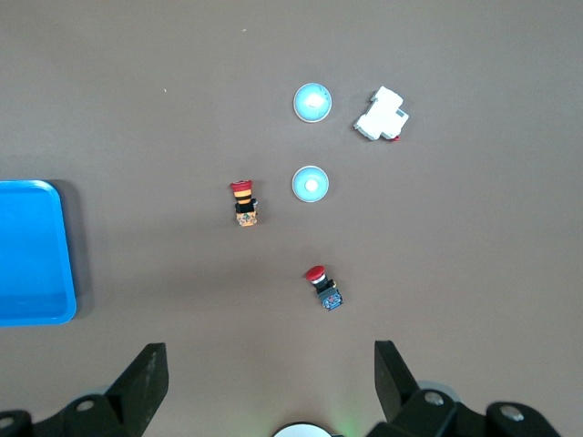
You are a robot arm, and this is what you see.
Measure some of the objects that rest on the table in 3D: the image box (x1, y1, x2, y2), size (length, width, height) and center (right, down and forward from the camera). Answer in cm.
1. light blue bowl: [293, 83, 332, 123]; [6.2, 6.1, 1.8]; [3.5, -19.5, 59.7] cm
2. light blue bowl: [292, 166, 329, 202]; [5.9, 5.9, 3.3]; [3.1, -5.9, 61.3] cm
3. toy figure: [305, 266, 343, 311]; [7.8, 3.8, 3.2]; [6.1, 12.4, 64.5] cm

